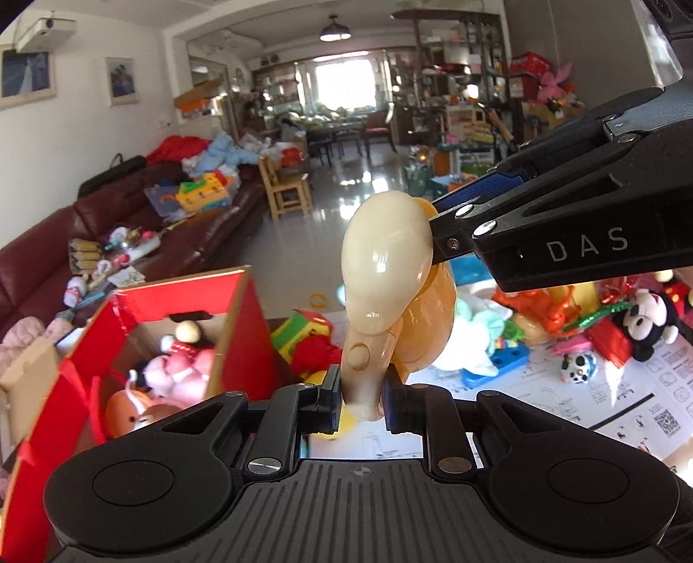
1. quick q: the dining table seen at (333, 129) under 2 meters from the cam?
nope
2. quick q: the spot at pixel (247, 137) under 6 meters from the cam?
yep
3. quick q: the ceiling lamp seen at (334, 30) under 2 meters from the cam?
nope
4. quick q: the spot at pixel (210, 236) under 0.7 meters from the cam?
nope
